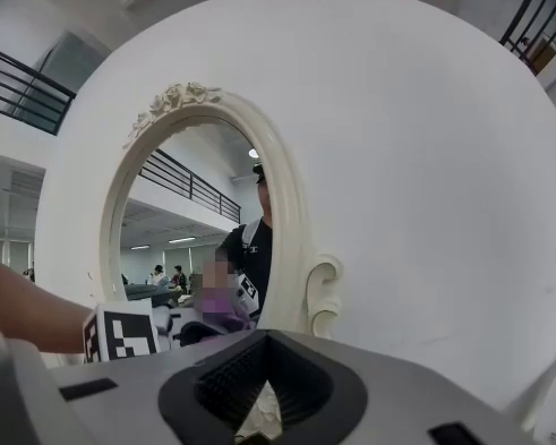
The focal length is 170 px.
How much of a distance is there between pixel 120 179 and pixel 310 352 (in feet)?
1.831

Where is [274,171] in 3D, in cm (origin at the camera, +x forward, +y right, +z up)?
(24.2, -0.4, 7.2)

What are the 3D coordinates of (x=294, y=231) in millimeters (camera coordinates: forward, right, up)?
(219, 22, -11)

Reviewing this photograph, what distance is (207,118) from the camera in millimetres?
346

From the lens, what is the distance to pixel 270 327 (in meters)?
0.201

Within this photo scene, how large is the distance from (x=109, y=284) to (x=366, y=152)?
61.0 cm

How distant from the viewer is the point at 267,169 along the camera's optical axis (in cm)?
24.5

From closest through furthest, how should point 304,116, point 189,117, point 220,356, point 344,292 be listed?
point 220,356 < point 344,292 < point 304,116 < point 189,117

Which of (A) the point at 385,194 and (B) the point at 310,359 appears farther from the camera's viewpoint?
(A) the point at 385,194

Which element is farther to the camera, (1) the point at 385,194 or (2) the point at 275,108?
(2) the point at 275,108

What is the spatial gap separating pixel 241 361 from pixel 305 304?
150 millimetres

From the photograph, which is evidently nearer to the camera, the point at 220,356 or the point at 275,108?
the point at 220,356

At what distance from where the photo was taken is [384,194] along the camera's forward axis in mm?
210

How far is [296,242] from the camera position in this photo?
21.6 centimetres

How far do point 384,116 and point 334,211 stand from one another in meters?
0.181

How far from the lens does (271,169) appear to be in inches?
9.60

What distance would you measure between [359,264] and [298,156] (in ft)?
0.545

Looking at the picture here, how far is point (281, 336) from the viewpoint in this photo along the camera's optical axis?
87 millimetres

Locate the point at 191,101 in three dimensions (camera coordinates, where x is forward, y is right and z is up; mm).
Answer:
(314, -179, 269)

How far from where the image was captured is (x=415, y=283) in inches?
7.24

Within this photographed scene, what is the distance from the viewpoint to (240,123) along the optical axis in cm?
27.6

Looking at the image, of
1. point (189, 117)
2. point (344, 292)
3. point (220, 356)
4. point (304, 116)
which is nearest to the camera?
point (220, 356)
